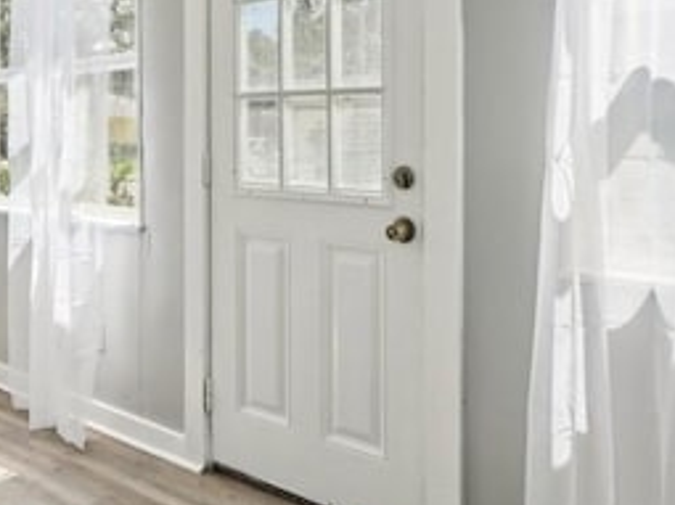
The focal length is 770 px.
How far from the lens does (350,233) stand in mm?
2354

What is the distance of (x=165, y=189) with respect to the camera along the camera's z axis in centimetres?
285

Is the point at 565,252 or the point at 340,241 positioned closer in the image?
the point at 565,252

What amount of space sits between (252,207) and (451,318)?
807 mm

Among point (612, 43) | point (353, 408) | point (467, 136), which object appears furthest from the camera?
point (353, 408)

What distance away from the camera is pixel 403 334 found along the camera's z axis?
228 centimetres

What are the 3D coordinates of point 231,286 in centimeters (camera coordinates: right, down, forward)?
(-37, 11, 269)

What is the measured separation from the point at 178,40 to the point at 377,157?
968mm

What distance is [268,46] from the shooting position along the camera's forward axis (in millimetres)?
2451

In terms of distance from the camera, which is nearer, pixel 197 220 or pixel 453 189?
pixel 453 189

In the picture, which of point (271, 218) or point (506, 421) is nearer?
point (506, 421)

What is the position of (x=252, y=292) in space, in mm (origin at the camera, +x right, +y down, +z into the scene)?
(-295, 120, 2645)

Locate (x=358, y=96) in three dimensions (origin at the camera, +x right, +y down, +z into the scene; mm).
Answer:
(60, -474, 2260)

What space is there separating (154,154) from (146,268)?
1.45ft

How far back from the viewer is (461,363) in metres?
2.16

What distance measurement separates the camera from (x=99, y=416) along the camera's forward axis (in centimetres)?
321

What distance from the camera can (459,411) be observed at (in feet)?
7.13

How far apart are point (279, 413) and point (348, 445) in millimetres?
283

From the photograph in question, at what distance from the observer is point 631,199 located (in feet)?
5.65

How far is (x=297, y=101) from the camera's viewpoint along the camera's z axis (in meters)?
2.41

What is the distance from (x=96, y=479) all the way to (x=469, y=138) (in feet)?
5.84

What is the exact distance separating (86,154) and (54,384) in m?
0.94

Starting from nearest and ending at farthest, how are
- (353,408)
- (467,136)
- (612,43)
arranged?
(612,43), (467,136), (353,408)
